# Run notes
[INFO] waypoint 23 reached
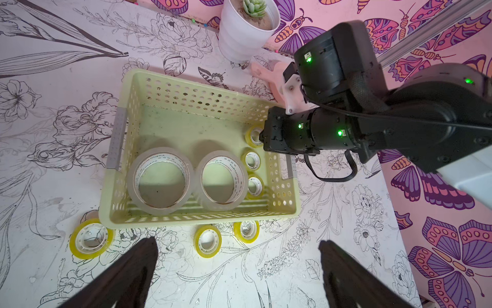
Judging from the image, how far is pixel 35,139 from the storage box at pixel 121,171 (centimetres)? roughly 15cm
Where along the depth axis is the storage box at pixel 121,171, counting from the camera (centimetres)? roughly 23cm
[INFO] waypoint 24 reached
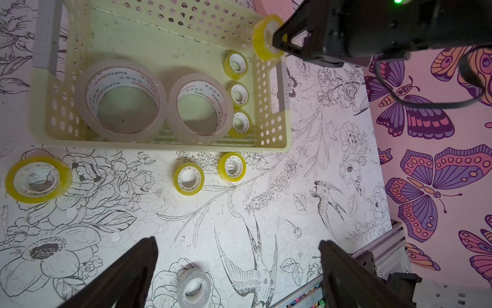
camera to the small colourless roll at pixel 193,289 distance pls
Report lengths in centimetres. roughly 26cm
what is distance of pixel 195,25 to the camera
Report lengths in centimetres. roughly 28cm
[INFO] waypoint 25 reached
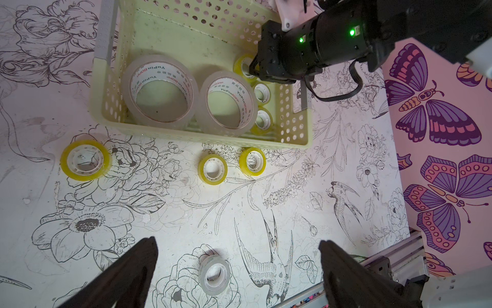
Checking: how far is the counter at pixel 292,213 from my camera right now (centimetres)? roughly 35cm
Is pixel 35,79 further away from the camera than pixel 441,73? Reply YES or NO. NO
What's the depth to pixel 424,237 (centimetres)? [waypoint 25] roughly 54cm
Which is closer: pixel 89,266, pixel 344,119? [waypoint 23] pixel 344,119
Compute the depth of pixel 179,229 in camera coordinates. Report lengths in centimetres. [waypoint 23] roughly 30cm
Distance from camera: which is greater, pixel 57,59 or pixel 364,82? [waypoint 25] pixel 364,82
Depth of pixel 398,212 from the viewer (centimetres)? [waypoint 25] roughly 51cm
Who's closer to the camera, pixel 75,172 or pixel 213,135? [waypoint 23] pixel 75,172
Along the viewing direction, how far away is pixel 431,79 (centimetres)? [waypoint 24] roughly 47cm
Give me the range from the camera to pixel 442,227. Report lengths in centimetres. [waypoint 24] roughly 48cm
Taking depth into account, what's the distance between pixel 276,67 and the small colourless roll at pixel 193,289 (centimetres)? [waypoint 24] roughly 36cm
